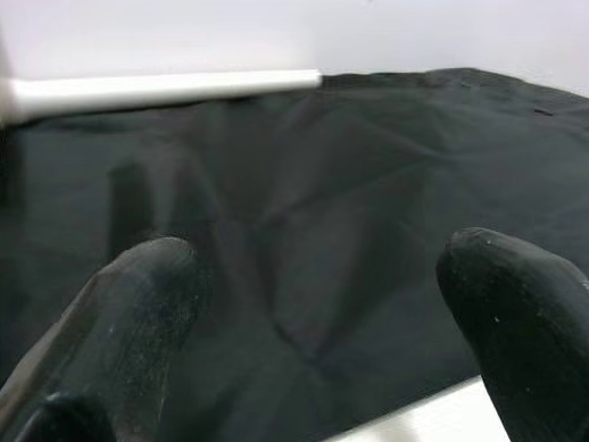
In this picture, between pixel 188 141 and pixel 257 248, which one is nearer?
pixel 257 248

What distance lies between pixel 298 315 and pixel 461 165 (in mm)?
235

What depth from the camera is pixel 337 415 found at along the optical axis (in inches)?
6.62

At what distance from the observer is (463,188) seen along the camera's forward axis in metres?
0.354

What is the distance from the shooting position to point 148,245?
0.085 m

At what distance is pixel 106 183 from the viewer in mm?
338

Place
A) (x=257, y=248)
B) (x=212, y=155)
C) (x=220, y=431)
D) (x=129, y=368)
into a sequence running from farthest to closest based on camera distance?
(x=212, y=155)
(x=257, y=248)
(x=220, y=431)
(x=129, y=368)

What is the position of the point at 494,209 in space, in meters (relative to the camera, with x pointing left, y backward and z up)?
(-0.141, -0.329, 0.008)

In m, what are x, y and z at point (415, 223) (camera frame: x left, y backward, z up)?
(-0.080, -0.306, -0.002)

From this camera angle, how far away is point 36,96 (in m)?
0.433

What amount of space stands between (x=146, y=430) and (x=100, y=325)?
1.8 centimetres

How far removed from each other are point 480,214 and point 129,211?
23.9 centimetres

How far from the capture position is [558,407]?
64mm

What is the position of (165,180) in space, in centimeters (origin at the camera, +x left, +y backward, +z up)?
(9.7, -34.5, 3.1)

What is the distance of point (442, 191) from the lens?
0.348m

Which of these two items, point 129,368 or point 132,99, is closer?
point 129,368

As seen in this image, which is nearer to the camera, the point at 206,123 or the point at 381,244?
the point at 381,244

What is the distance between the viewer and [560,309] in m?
0.066

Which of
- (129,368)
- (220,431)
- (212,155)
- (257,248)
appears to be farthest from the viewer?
(212,155)

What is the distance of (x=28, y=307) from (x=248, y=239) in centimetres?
12.3

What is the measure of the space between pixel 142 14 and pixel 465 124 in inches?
14.13

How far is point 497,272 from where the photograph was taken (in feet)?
0.256

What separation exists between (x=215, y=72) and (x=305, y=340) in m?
0.421
